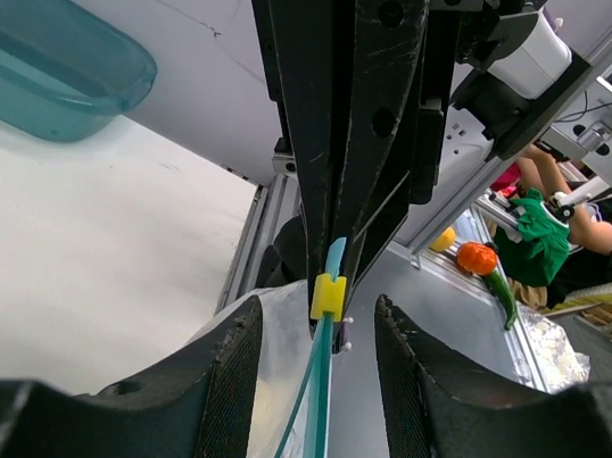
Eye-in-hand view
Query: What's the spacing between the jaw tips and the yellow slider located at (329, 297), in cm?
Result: Roughly 0.6 centimetres.
